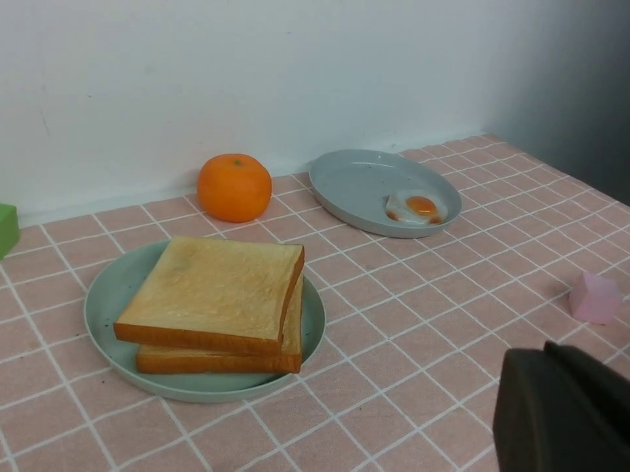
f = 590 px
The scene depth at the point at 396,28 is 29 inches.
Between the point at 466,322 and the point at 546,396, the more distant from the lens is the point at 466,322.
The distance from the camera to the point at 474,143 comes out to 41 inches.
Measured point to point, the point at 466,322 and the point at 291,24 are 14 inches apart.
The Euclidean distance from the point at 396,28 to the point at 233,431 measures 21 inches.
